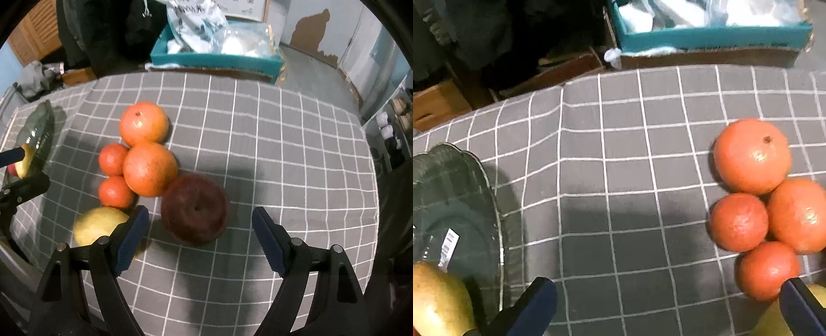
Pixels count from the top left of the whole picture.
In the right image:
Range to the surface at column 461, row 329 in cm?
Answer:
15.8 cm
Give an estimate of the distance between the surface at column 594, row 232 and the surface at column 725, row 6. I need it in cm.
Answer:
43.5 cm
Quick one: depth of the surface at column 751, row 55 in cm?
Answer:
40.9 cm
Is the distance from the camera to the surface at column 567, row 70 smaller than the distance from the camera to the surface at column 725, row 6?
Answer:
nope
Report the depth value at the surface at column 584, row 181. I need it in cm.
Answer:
22.2 cm
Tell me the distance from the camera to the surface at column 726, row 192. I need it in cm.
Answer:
22.0 cm
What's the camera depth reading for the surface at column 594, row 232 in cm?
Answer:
20.2 cm
